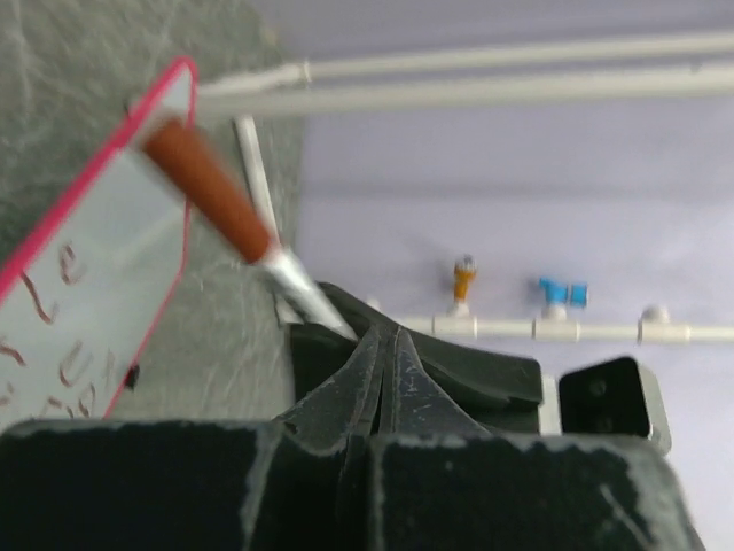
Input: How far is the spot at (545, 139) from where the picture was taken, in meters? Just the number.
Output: 0.856
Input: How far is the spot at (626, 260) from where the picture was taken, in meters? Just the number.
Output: 0.798
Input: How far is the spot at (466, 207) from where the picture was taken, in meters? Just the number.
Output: 0.879
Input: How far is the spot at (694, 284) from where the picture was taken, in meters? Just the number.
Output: 0.767
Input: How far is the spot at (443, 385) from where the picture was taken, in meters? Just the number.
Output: 0.189
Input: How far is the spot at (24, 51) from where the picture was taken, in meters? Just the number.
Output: 0.428
